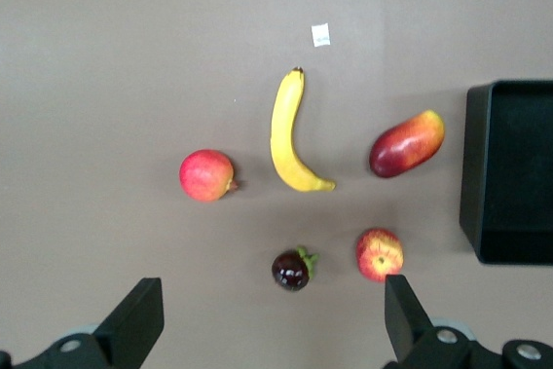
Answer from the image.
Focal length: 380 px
How far away does the small white tag sit from the point where this was shot? Report lengths in cm. Answer in JSON.
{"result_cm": 55.5}
Where does the apple sit, left or right, with respect to the gripper? Answer in JSON.
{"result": "right"}
you need to point at the banana - up or down in your camera picture? Answer in JSON.
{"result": "up"}
The small white tag, left of the hand or right of it? Answer in JSON.
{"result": "right"}
How far back from the lens is the apple? Report lengths in cm. Answer in JSON.
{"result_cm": 53.9}
How far is the banana beyond where the jaws currently end, along the gripper axis? Report lengths in cm. Answer in JSON.
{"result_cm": 39.5}
